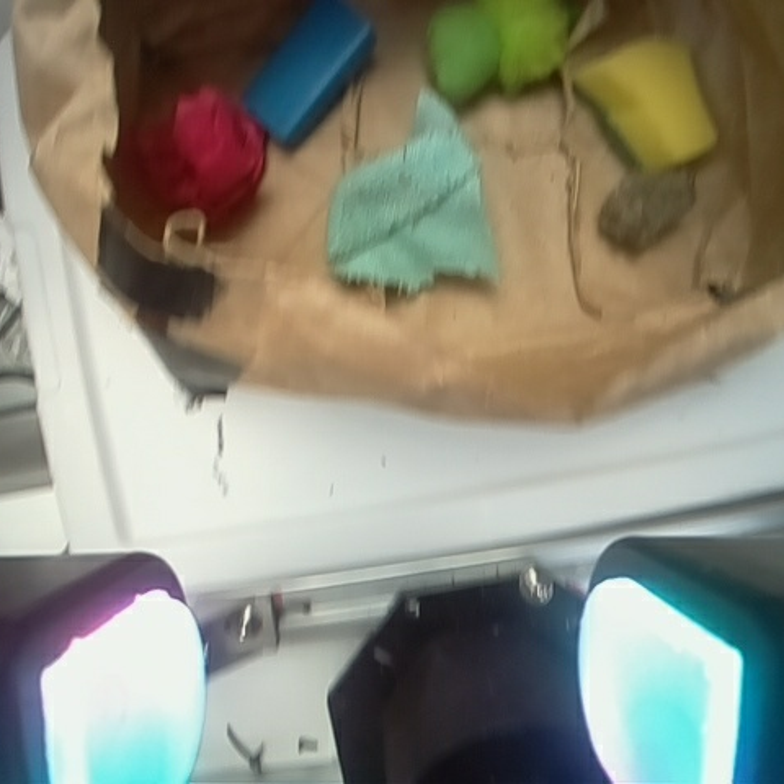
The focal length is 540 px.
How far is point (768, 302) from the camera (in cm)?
13.7
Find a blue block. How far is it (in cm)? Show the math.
Pixel: (325, 49)
Edge pixels: (280, 48), (341, 95)
Apparent size = √((341 − 280)² + (95 − 48)²) = 77 px
True size ≈ 3.4 cm
Distance from the camera = focal length × true size / apparent size = 540 × 3.4 / 77 = 23.8 cm
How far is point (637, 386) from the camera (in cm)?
13.5
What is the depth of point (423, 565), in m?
0.271
